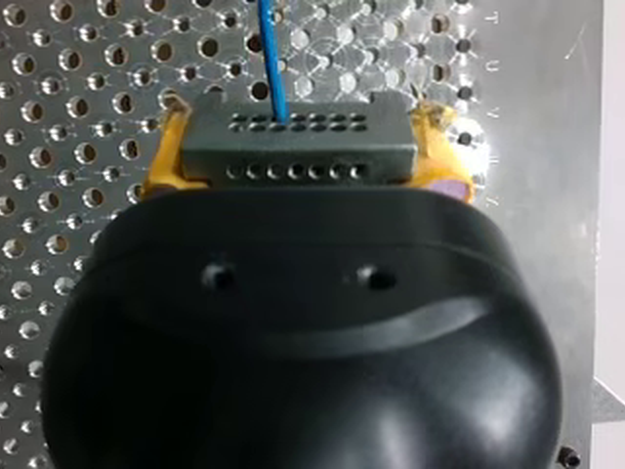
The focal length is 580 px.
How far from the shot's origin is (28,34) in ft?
0.807

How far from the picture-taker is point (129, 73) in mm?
253

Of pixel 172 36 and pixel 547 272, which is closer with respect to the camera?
pixel 172 36

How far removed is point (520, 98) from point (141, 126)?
170 mm

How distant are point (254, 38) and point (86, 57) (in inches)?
2.89

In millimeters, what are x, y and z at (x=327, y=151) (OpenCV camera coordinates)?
(3, -17, 120)

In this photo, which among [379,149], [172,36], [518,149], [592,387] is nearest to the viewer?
[379,149]

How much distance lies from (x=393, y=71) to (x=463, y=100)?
0.035 m

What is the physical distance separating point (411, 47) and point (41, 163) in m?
0.173

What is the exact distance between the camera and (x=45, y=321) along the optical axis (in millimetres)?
273

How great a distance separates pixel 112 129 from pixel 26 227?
61 mm

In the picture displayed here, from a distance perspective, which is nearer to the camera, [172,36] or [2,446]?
[172,36]

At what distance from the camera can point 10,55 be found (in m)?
0.247

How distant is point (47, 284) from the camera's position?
269mm

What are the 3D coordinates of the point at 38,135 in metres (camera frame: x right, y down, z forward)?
(-0.122, -0.044, 0.255)

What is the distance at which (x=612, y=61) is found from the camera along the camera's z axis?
27.8 cm

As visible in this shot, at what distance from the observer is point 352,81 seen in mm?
262

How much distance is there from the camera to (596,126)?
27.6 cm

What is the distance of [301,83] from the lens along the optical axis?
26.0 centimetres

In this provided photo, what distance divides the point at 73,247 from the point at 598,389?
27.8 centimetres

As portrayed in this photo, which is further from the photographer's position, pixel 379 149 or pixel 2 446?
pixel 2 446

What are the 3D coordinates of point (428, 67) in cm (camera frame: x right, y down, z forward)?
(5.1, -7.4, 26.4)

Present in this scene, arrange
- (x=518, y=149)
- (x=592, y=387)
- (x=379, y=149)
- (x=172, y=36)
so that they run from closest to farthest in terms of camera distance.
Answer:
(x=379, y=149) < (x=172, y=36) < (x=518, y=149) < (x=592, y=387)
